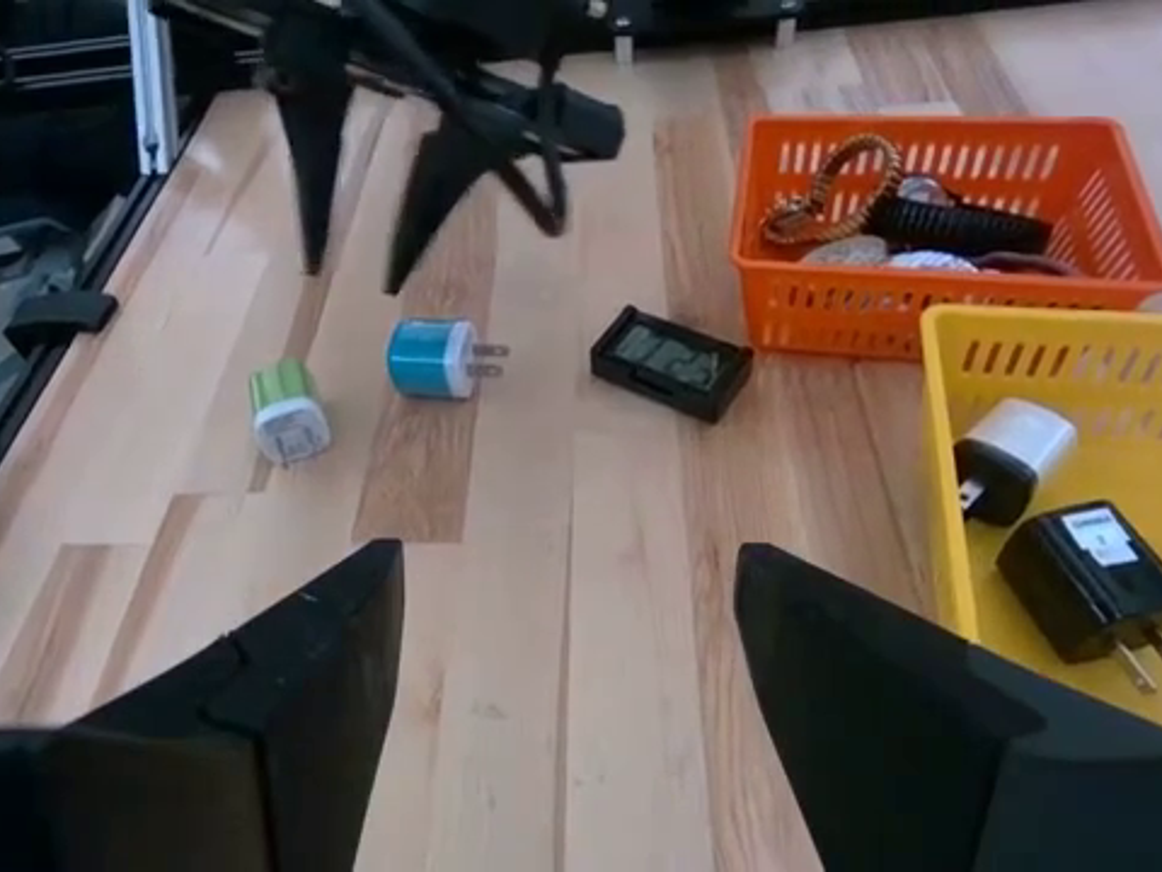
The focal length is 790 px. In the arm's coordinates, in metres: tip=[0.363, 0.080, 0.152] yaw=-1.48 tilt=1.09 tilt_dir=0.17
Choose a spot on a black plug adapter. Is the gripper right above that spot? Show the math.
Black plug adapter: at (1102, 592)
Spot straight below the gripper: (612, 867)
Offset right in the image ≈ 0.149 m
Offset up in the image ≈ 0.060 m
Image right, in the arm's axes = (cos(yaw), sin(yaw)) = (cos(-1.48), sin(-1.48)) = (0.091, -0.996)
Image up, in the arm's axes = (-sin(yaw), cos(yaw)) = (0.996, 0.091)
Move = offset right × image right + offset up × image up = 0.149 × (0.091, -0.996) + 0.060 × (0.996, 0.091) = (0.073, -0.143) m
New position = tip + move = (0.363, 0.080) + (0.073, -0.143) = (0.436, -0.063) m
Length of the move = √(0.073² + (-0.143)²) = 0.161 m
Lined up (within 0.02 m)? 0.161 ≥ 0.02, so no
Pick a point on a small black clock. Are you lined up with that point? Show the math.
Small black clock: at (666, 362)
Spot straight below the gripper: (612, 867)
Offset right in the image ≈ 0.042 m
Offset up in the image ≈ 0.193 m
Image right, in the arm's axes = (cos(yaw), sin(yaw)) = (cos(-1.48), sin(-1.48)) = (0.091, -0.996)
Image up, in the arm's axes = (-sin(yaw), cos(yaw)) = (0.996, 0.091)
Move = offset right × image right + offset up × image up = 0.042 × (0.091, -0.996) + 0.193 × (0.996, 0.091) = (0.196, -0.024) m
New position = tip + move = (0.363, 0.080) + (0.196, -0.024) = (0.559, 0.056) m
Length of the move = √(0.196² + (-0.024)²) = 0.197 m
Lined up (within 0.02 m)? 0.197 ≥ 0.02, so no
